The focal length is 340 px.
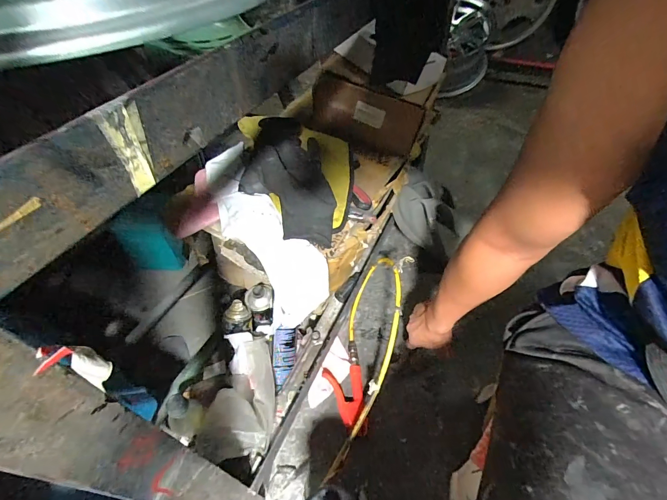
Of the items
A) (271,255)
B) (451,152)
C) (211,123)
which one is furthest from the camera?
(451,152)

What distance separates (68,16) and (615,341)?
1.621 feet

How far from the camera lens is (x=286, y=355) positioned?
63.5cm

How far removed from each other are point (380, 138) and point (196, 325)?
0.62 metres

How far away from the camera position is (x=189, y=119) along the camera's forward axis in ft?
0.63

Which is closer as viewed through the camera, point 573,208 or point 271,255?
point 573,208

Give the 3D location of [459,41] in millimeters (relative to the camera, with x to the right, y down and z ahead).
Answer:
(582, -964, 1550)

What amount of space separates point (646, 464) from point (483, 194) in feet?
3.25

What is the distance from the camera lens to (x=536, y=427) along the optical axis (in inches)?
10.54

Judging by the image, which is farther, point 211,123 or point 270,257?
point 270,257

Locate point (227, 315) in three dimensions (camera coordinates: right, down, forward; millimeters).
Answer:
(-198, 123, 629)

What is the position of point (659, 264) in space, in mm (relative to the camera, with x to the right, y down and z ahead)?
(243, 11, 251)

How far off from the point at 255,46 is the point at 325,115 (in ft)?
1.60

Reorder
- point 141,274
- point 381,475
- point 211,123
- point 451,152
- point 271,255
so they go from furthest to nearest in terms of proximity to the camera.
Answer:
point 451,152 → point 141,274 → point 381,475 → point 271,255 → point 211,123

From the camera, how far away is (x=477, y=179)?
3.849 feet

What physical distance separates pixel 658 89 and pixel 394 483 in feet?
2.19

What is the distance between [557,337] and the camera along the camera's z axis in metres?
0.33

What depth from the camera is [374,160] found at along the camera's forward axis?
68.1 cm

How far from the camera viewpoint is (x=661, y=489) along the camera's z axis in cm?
20.4

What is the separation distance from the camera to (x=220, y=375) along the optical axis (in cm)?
73.9

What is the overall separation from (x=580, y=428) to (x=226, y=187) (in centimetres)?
50.0

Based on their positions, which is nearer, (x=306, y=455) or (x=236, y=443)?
(x=236, y=443)

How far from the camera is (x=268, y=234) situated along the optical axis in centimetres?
49.3
